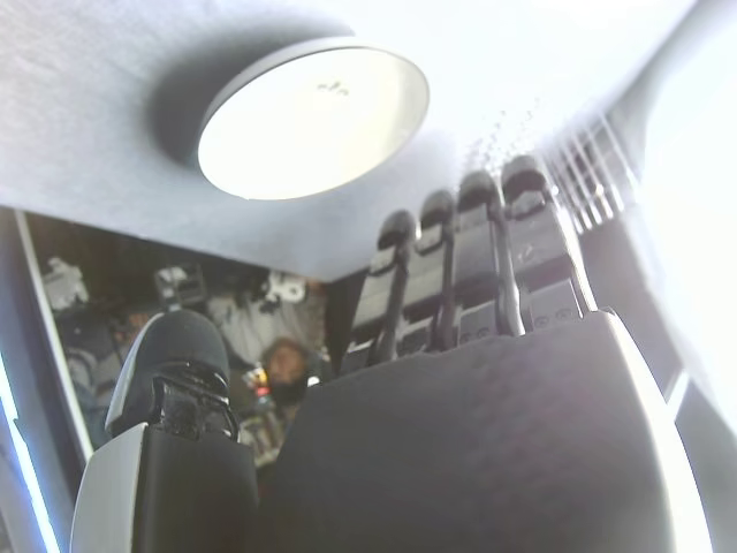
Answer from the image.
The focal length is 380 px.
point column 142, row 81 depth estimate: 21.5 centimeters
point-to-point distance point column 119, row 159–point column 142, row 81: 7.8 centimeters
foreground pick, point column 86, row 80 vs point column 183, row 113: point column 86, row 80
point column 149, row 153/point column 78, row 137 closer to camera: point column 78, row 137
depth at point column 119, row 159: 26.7 centimeters
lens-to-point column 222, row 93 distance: 23.9 centimeters
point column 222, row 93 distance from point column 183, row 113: 3.4 centimeters
